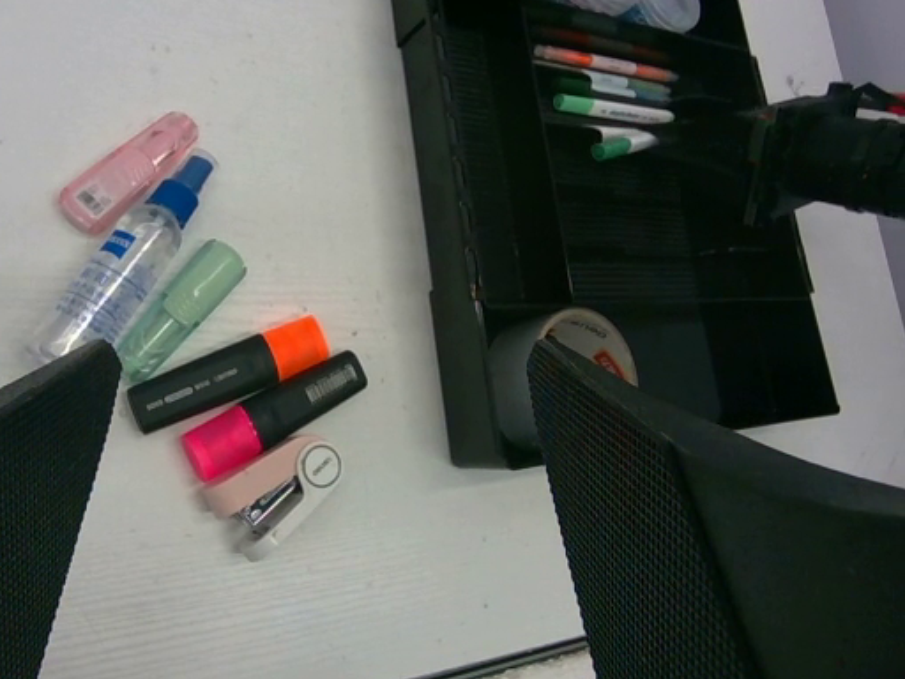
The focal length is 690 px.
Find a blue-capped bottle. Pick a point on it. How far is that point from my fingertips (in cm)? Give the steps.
Where the fingertips would meet: pixel (313, 391), depth ≈ 14.8 cm
Blue-capped bottle: pixel (99, 303), depth ≈ 31.2 cm
Forward = object depth - fingertip depth = 31.2 - 14.8 = 16.4 cm
Right of the fingertips ≈ -10.6 cm
Down from the fingertips ≈ -1.3 cm
Total distance = √(forward² + right² + down²) = √(16.4² + (-10.6)² + (-1.3)²) = 19.6 cm
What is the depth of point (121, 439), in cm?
32.9
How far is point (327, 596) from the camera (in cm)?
35.6
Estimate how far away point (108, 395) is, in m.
0.15
